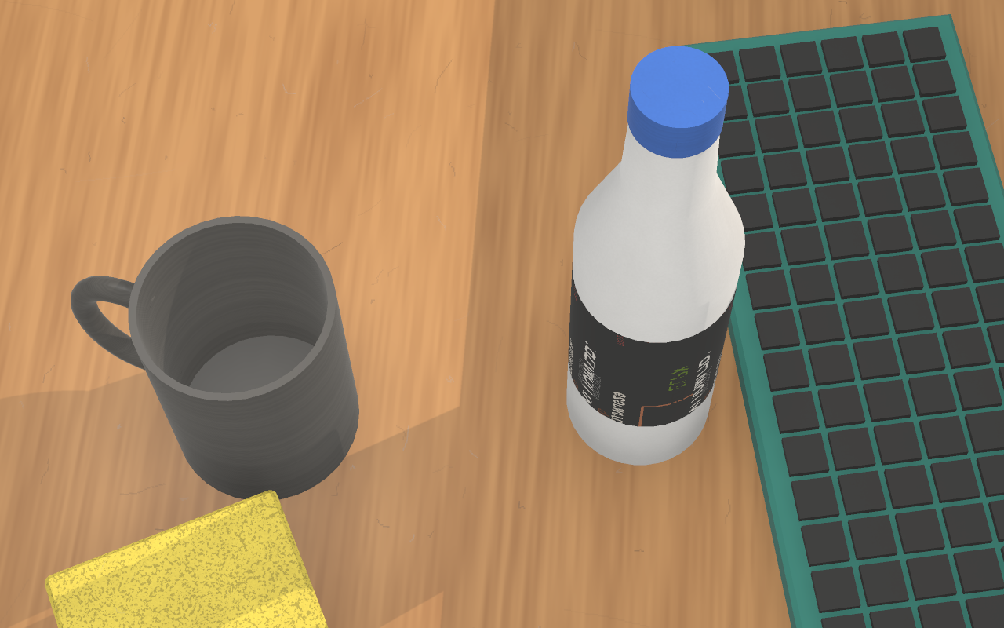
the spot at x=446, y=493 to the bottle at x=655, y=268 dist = 176 mm
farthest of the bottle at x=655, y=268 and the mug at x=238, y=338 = the mug
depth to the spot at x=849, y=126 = 782 mm
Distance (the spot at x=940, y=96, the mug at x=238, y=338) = 330 mm
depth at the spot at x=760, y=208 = 763 mm
